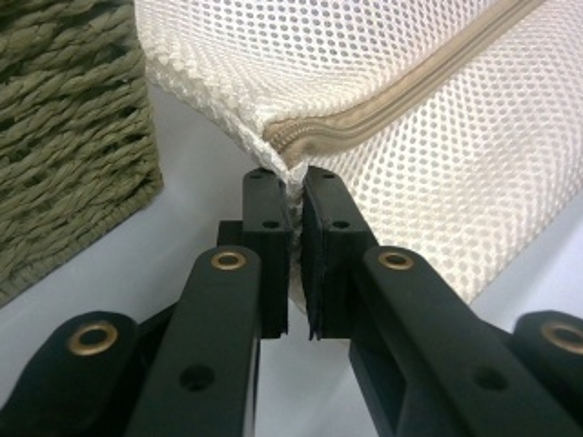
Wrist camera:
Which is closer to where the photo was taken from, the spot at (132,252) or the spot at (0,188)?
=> The spot at (0,188)
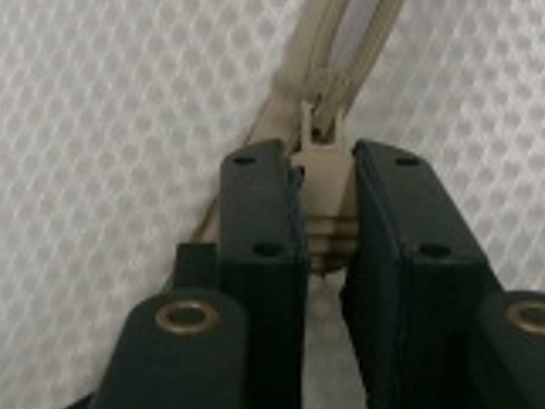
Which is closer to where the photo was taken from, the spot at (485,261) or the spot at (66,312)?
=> The spot at (485,261)
